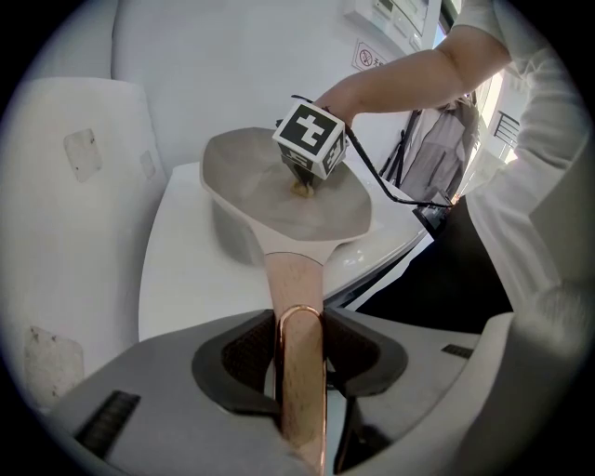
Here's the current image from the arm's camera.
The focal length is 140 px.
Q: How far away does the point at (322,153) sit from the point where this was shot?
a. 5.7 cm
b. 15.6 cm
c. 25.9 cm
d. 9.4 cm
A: b
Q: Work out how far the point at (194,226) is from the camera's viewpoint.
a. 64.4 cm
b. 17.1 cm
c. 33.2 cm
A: b
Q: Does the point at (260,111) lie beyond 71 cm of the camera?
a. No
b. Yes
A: a
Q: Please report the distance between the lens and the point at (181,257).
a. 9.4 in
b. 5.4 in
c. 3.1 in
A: b
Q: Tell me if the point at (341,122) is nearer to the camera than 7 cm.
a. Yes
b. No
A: b
